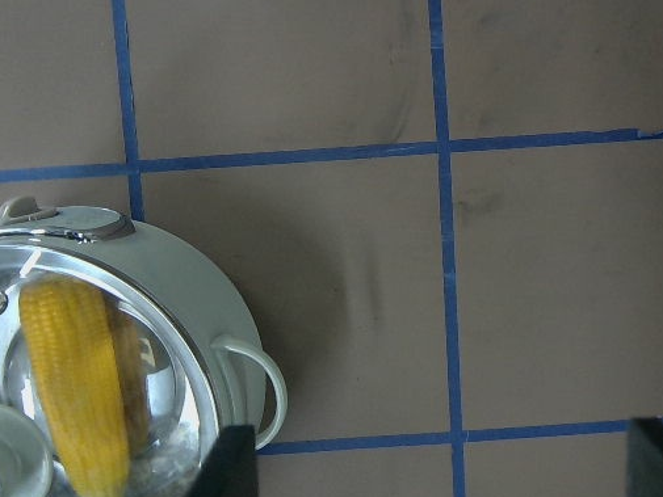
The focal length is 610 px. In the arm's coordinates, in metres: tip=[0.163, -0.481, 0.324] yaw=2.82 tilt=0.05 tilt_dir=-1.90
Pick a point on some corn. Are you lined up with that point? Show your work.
Corn: at (66, 314)
Where the gripper would land: (408, 266)
Offset right in the image ≈ -0.224 m
Offset up in the image ≈ -0.015 m
Image right, in the arm's axes = (cos(yaw), sin(yaw)) = (cos(2.82), sin(2.82)) = (-0.949, 0.316)
Image up, in the arm's axes = (-sin(yaw), cos(yaw)) = (-0.316, -0.949)
Move = offset right × image right + offset up × image up = -0.224 × (-0.949, 0.316) + (-0.015) × (-0.316, -0.949) = (0.217, -0.057) m
New position = tip + move = (0.163, -0.481) + (0.217, -0.057) = (0.380, -0.538) m
Length of the move = √(0.217² + (-0.057)²) = 0.224 m
Lined up (within 0.02 m)? 0.224 ≥ 0.02, so no
